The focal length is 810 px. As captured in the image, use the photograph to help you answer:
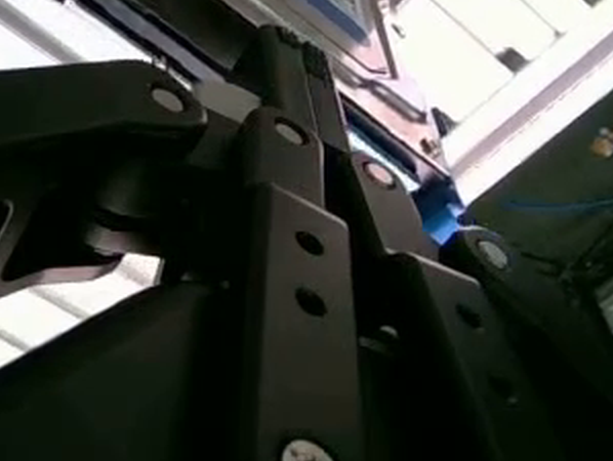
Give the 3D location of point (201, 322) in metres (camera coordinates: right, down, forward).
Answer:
(-0.011, 0.010, 0.087)

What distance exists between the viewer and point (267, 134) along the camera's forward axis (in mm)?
116

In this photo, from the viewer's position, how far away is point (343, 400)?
77 mm

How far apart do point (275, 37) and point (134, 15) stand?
1.15 inches

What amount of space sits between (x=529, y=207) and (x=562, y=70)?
1.09 metres

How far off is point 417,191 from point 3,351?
1.056 feet

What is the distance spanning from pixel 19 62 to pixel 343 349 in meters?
0.28

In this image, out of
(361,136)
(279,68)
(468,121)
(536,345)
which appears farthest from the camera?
(468,121)

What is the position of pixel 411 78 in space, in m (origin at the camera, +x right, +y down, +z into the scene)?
(0.026, -0.038, 0.203)

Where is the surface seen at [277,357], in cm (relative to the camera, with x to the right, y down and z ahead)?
(-0.3, 1.1, 7.6)

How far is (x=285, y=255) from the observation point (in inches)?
3.58

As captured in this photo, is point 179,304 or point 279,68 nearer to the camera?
point 179,304

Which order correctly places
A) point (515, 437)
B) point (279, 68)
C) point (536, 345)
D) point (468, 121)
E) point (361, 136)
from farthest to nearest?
point (468, 121) → point (361, 136) → point (279, 68) → point (536, 345) → point (515, 437)

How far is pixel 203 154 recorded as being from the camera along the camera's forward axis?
0.11m

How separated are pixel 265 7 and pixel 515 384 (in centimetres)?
10.1

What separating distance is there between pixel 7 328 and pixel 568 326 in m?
0.36

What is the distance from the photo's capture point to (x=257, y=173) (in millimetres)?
107

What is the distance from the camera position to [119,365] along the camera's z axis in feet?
0.25

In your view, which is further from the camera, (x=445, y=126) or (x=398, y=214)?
(x=445, y=126)

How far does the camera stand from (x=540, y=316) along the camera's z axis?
4.53 inches

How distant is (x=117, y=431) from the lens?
0.07 m

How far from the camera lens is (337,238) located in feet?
0.33

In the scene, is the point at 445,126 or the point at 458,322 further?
the point at 445,126
